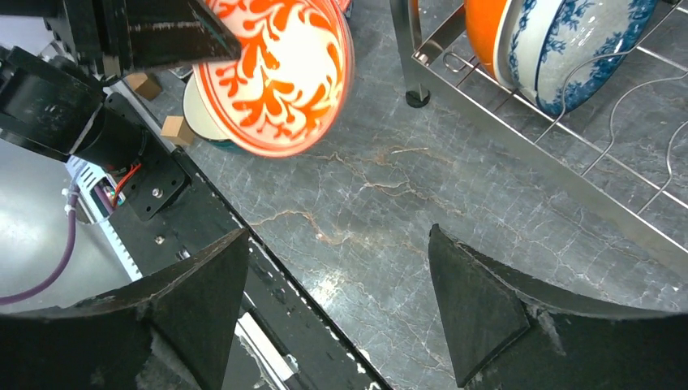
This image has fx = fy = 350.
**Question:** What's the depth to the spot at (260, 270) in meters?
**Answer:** Around 0.334 metres.

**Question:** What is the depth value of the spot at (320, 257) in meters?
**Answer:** Around 0.322 metres.

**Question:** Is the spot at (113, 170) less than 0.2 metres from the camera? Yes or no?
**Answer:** No.

